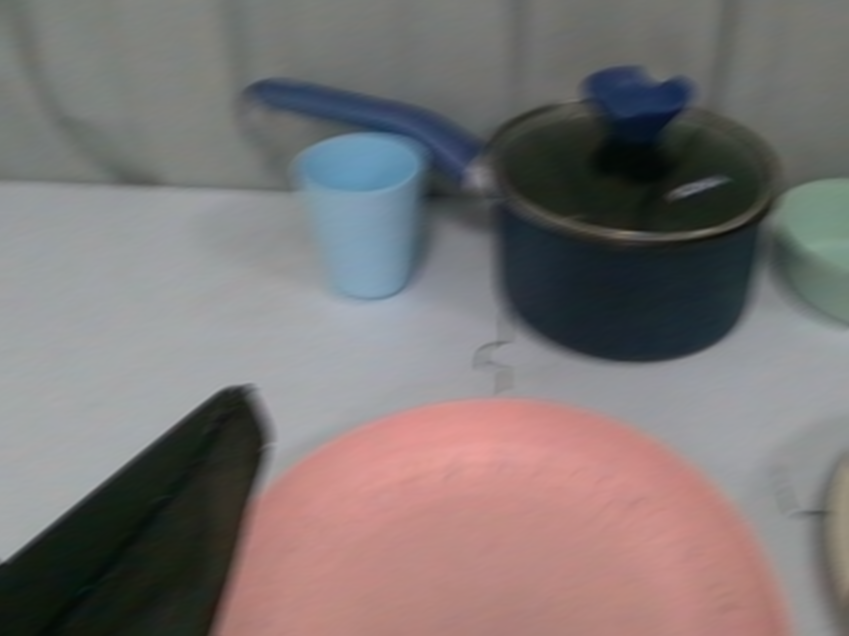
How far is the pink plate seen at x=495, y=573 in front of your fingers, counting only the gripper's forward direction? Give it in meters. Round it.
I'd say 0.17 metres.
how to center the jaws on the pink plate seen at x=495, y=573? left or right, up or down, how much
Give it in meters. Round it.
Jog 0.02 metres to the left and 0.25 metres down.
